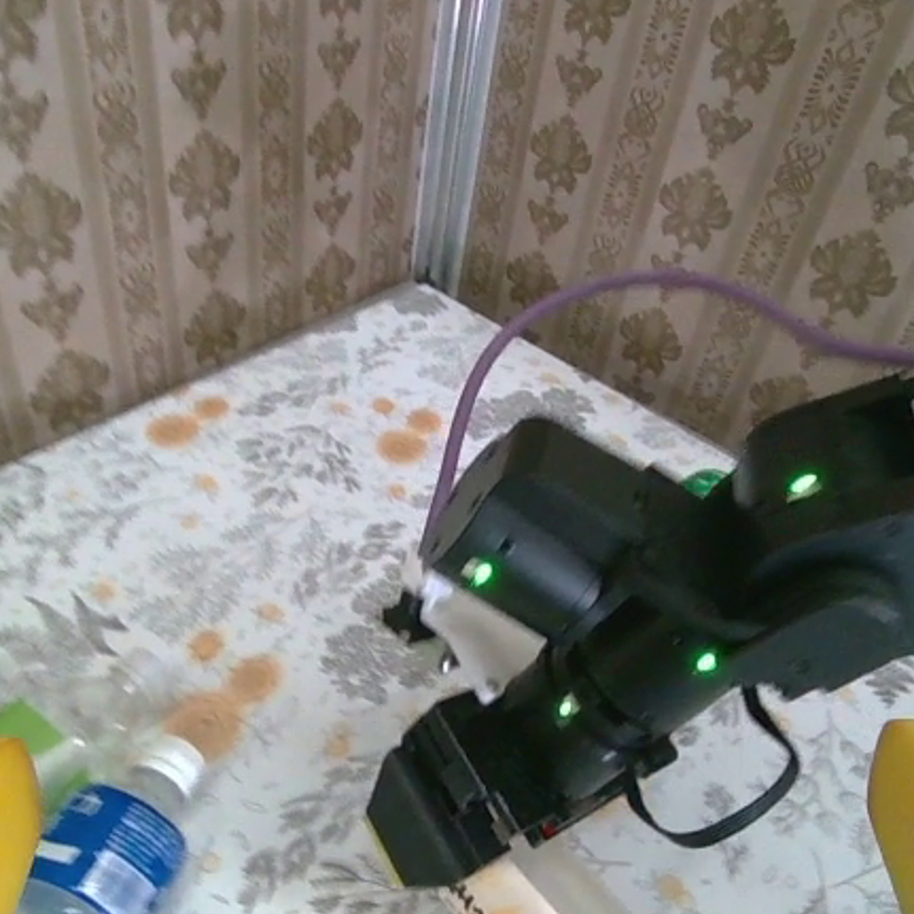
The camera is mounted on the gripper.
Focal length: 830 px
The white-capped bottle @ (111, 868) lies roughly 31.7 centimeters from the fingertips.
